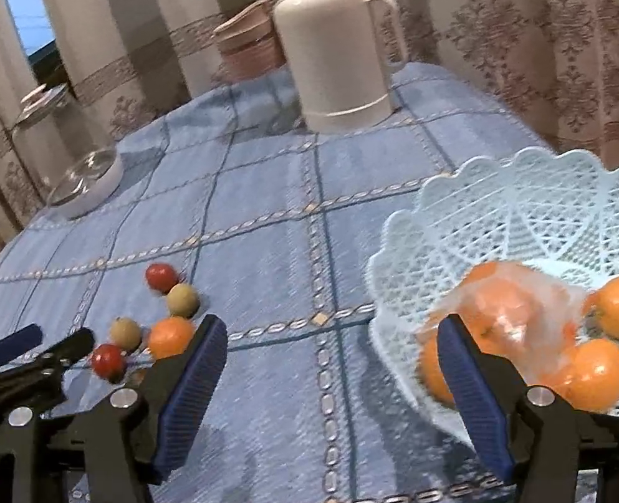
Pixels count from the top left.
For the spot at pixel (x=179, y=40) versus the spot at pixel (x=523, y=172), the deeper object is the spot at pixel (x=179, y=40).
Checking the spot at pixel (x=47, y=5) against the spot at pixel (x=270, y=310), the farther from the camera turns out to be the spot at pixel (x=47, y=5).
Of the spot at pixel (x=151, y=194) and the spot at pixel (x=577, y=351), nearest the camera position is the spot at pixel (x=577, y=351).
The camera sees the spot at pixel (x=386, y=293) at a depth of 20.2 cm.
